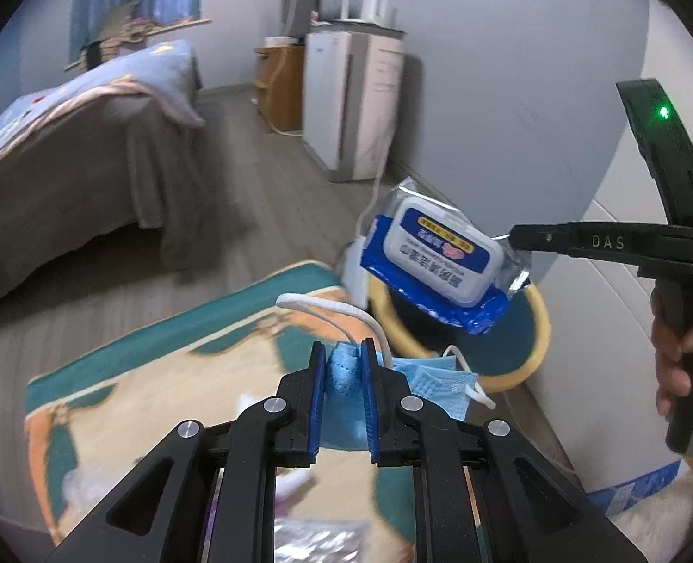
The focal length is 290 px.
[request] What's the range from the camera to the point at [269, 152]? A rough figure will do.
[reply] 119 cm
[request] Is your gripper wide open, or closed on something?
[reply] Closed on something
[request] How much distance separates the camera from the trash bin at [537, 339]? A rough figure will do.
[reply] 31 cm
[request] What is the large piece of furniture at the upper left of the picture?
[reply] It is a bed with a grey cover hanging down its side.
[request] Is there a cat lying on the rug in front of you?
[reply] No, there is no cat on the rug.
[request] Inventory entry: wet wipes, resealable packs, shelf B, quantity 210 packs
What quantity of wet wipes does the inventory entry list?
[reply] 210 packs
